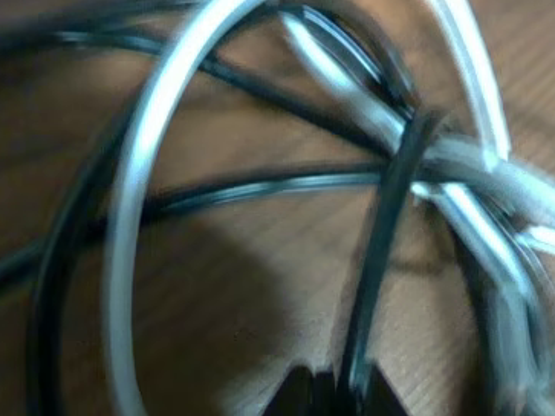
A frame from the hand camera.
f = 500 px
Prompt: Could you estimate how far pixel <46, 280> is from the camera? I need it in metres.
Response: 0.097 metres

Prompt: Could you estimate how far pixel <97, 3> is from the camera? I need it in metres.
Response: 0.108 metres

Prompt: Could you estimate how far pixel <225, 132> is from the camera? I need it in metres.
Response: 0.115 metres

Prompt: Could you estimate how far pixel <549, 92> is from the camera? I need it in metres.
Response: 0.152 metres

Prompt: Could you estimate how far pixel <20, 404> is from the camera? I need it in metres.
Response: 0.097 metres

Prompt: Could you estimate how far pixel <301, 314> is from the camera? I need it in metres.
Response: 0.117 metres

